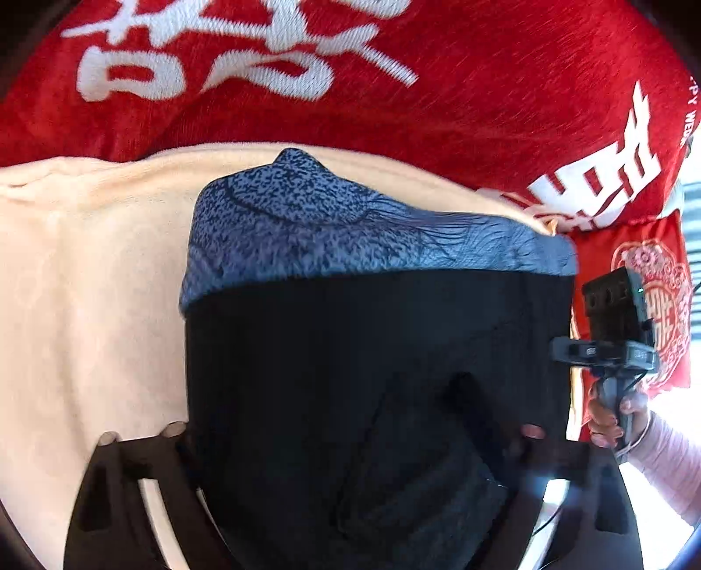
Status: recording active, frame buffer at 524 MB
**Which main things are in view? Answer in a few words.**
red cushions, dark cloth, cream fabric, grippers, a hand

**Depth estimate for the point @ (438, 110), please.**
The distance from the camera to the point @ (438, 110) is 124 millimetres.

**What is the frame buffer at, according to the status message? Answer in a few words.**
524 MB

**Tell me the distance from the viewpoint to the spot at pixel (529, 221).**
From the viewpoint of this photo, the spot at pixel (529, 221) is 304 millimetres away.

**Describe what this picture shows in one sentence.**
A black and blue patterned cloth lies on cream fabric beside red cushions with white characters, while a hand at the right holds a black gripper device.

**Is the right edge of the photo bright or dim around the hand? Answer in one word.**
bright

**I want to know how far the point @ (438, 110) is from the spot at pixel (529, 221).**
As the crow flies, the point @ (438, 110) to the spot at pixel (529, 221) is 263 millimetres.

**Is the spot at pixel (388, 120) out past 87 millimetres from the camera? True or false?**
True

